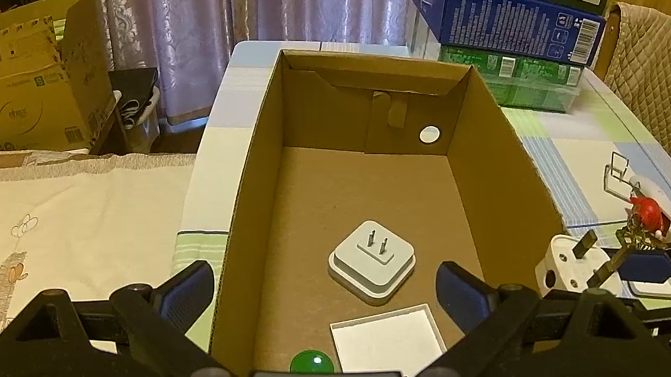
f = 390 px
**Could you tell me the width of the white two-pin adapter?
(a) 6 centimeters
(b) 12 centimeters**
a

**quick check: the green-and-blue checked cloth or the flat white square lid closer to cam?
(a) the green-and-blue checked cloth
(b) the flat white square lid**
b

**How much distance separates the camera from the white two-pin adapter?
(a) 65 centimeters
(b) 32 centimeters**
b

